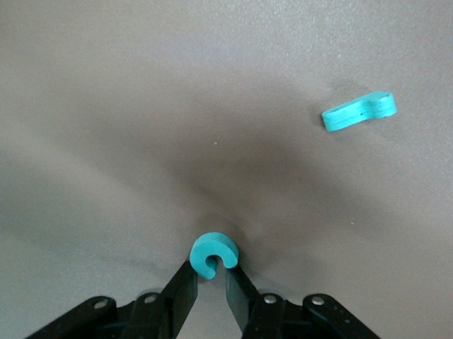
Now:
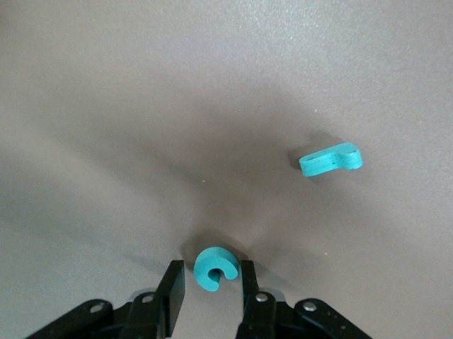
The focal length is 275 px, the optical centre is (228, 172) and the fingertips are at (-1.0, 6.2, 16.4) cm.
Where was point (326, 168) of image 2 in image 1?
[353, 119]
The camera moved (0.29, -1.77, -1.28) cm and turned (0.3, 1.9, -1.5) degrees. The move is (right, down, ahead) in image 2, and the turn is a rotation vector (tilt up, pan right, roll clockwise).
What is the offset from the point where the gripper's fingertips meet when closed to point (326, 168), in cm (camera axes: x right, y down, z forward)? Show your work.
Same point in image 1: (353, 119)
Lens distortion: small
With the camera's turn undone = (353, 119) rotated by (-0.3, -1.9, 1.5) degrees = (343, 124)
Shift in y = 124 - 168 = -44 px
Pixels from centre = 124 - 172 = -48 px
Depth = (focal length · move down - pixels from centre · move ahead) / shift = (275 · (-1.77) - (-48) · (-1.28)) / (-44) = (-486.75 - 61.44) / (-44) = -548.19 / (-44) = 12.5 cm
Right of the camera = (x - centre x) · depth / focal length = (326 - 228) · 12.5 / 275 = 4.5 cm
Down from the camera = (y - centre y) · depth / focal length = (168 - 172) · 12.5 / 275 = -0.2 cm
From the fingertips = (right, down, depth) - fingertips = (4.5, -0.2, 12.5) - (-1.0, 6.2, 16.4) = (5.5, -6.4, -3.9) cm
Between the fingers? no
